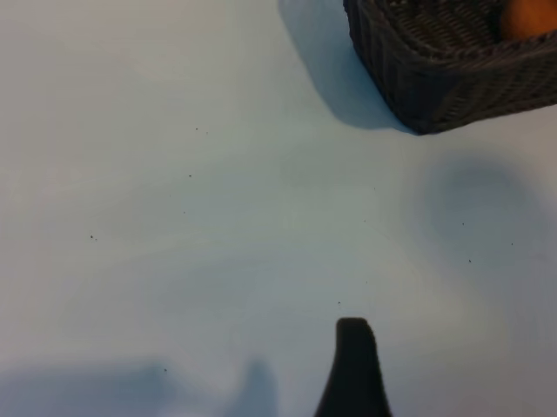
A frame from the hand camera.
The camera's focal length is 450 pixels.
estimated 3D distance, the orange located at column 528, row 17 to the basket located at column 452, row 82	0.115 m
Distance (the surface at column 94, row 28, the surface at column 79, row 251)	0.177 m
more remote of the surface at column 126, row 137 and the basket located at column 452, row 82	the surface at column 126, row 137
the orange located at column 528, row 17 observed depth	0.302 m
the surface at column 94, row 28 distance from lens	0.327 m
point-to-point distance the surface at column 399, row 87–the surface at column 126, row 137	0.167 m
